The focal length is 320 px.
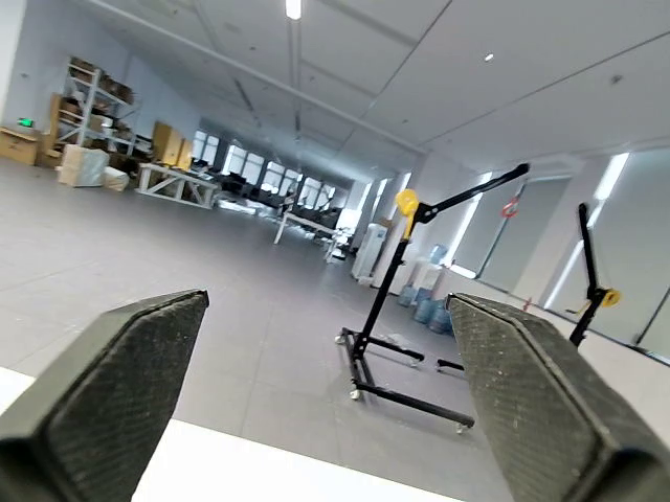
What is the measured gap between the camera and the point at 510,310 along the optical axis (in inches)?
3.04

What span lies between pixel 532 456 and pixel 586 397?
0.69 inches

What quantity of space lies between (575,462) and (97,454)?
3.43 inches

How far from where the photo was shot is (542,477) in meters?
0.06

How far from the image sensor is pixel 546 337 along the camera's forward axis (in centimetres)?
6.7

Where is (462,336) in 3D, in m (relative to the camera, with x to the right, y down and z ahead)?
(0.038, 0.018, 0.094)

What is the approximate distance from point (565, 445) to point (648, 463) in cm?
1.2

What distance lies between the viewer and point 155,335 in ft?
0.24

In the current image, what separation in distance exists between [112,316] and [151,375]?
0.02 m

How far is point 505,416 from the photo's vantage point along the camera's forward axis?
7.2 centimetres

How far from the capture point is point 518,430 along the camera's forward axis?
0.223 feet

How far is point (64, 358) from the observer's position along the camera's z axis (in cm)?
6.1

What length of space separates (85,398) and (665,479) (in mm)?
97

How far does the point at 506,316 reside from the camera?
74 millimetres

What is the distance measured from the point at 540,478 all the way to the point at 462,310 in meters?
0.04

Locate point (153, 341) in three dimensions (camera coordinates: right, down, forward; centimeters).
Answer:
(-4.0, 1.5, 7.1)

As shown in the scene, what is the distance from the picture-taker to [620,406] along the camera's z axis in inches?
2.21

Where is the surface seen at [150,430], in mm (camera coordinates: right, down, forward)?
(-43, 36, 74)
